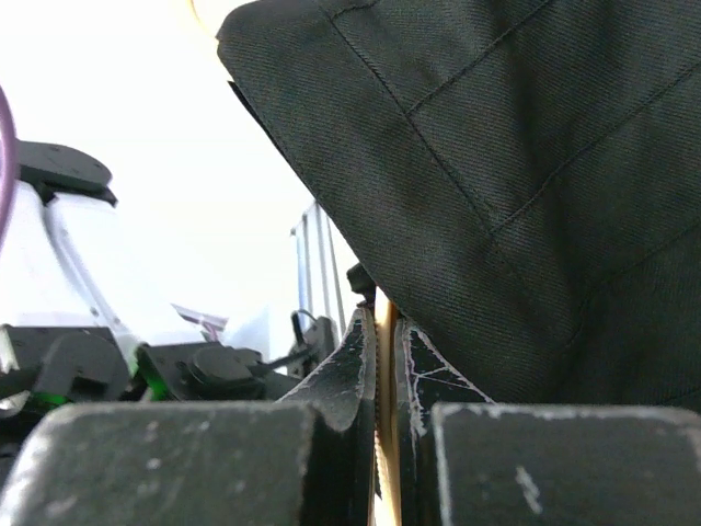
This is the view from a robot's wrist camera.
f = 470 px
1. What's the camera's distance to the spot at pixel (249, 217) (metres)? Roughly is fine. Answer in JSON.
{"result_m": 0.65}
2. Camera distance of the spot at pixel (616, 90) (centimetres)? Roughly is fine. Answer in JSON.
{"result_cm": 14}
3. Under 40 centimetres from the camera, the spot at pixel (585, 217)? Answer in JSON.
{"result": true}
